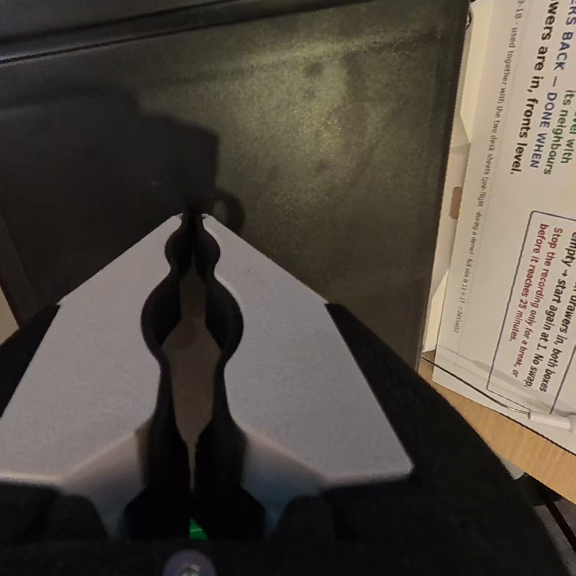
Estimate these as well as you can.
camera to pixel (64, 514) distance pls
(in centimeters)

Around 5.5 centimeters.

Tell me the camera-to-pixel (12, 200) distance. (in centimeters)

Around 12.9 centimeters.

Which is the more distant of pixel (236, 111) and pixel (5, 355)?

Pixel (236, 111).

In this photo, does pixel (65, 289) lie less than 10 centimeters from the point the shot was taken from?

No.

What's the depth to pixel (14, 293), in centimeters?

Around 14.7 centimeters.

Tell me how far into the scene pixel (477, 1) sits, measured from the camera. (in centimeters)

Around 21.1 centimeters.

